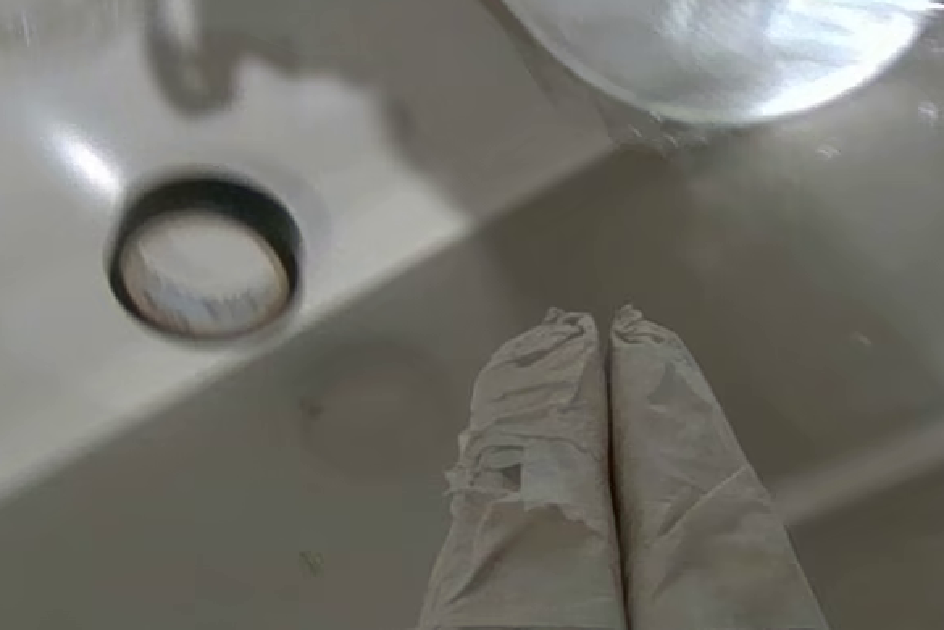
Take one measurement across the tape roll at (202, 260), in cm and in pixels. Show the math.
True size: about 6.0 cm
Endpoints: (108, 260), (299, 260)
Apparent size = 299 - 108 = 191 px
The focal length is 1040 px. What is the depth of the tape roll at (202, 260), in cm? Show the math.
Distance from the camera = focal length * true size / apparent size = 1040 * 6.0 / 191 = 32.7 cm
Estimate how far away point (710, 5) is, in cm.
24.8
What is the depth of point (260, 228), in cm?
33.0
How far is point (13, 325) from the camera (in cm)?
34.6
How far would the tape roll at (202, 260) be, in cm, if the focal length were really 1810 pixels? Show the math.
Distance from the camera = focal length * true size / apparent size = 1810 * 6.0 / 191 = 56.9 cm
